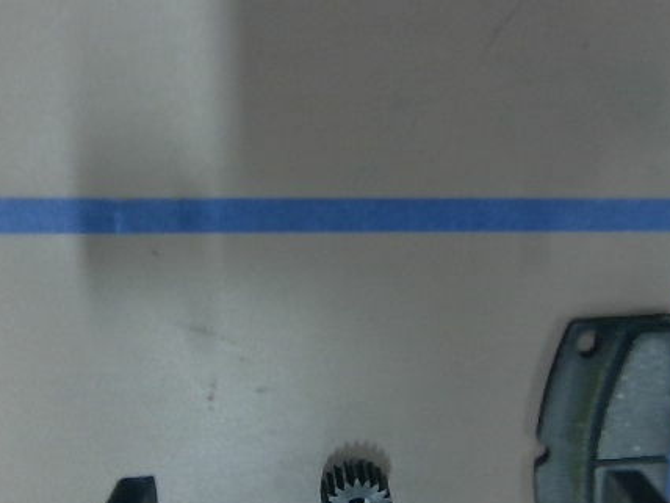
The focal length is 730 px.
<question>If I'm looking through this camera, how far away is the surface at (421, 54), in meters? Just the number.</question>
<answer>0.190</answer>
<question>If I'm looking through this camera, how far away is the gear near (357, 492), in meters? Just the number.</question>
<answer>0.221</answer>
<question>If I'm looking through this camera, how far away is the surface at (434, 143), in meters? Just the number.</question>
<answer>0.198</answer>
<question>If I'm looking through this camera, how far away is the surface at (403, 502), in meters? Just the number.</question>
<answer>0.238</answer>
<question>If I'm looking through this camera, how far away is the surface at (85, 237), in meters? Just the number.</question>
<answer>0.197</answer>
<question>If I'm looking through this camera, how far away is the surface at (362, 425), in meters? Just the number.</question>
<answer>0.226</answer>
